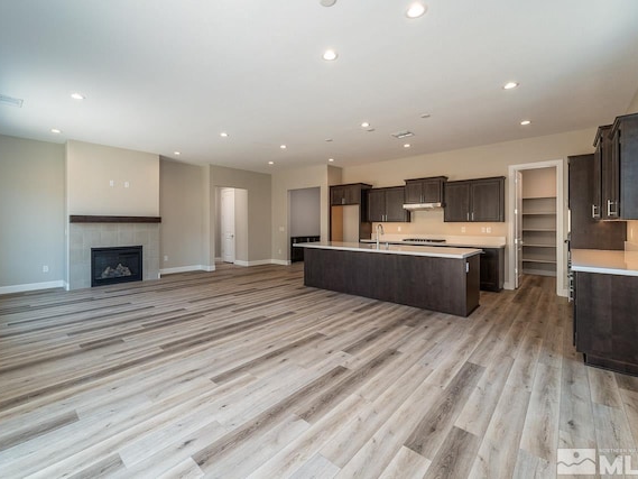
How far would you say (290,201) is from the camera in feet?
31.5

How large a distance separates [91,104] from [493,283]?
702cm

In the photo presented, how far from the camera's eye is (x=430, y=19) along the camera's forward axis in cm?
242

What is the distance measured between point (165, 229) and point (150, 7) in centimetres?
615

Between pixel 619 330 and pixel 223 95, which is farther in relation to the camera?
pixel 223 95

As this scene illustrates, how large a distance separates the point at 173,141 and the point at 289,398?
17.8ft

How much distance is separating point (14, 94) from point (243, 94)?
2840 mm

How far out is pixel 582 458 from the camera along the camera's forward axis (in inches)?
65.4

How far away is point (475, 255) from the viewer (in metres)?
4.50

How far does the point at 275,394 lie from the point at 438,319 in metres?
2.63

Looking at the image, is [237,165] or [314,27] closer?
[314,27]

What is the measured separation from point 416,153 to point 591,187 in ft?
10.4

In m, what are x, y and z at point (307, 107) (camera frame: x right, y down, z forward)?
(-0.16, -1.82, 4.16)

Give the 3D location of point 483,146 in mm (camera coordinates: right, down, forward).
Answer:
(3322, -1885, 6290)

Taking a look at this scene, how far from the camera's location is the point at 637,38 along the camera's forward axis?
2.73m

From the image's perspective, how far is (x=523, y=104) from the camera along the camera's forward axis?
415 centimetres

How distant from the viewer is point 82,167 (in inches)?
227

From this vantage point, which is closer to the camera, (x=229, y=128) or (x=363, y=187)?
(x=229, y=128)

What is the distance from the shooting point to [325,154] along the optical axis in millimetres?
7000

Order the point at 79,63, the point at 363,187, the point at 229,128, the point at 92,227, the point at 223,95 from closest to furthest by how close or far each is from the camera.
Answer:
the point at 79,63
the point at 223,95
the point at 229,128
the point at 92,227
the point at 363,187

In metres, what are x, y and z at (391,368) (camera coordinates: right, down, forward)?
(0.62, 1.11, 2.64)

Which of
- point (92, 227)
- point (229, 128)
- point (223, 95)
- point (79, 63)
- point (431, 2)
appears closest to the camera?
point (431, 2)

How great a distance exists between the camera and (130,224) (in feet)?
21.2
